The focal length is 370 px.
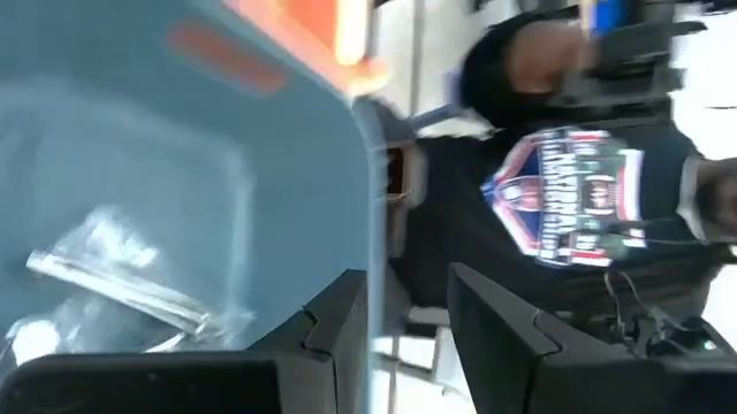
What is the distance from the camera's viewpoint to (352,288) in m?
0.087

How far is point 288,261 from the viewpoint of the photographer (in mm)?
189

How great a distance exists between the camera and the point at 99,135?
144mm

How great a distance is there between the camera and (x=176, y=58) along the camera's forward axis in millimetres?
131

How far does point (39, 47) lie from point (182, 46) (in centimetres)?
4.2

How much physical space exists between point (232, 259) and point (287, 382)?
6.54 inches

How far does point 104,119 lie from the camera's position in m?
0.146

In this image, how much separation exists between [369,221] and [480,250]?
1.568 feet

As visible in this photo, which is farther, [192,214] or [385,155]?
[385,155]

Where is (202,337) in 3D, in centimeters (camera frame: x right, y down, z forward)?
(-8.0, 6.0, 17.6)

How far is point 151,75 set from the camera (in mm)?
139

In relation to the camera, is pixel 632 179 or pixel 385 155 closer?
pixel 385 155

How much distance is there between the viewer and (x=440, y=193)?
64.2 cm

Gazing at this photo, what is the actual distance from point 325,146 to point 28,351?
0.134 m

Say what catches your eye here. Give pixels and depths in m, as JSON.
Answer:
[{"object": "dark shirt", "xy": [564, 196], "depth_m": 0.538}]

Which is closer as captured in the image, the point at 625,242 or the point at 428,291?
the point at 625,242

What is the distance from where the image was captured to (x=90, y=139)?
5.56 inches

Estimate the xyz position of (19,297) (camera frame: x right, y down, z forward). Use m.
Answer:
(-0.117, 0.029, 0.123)
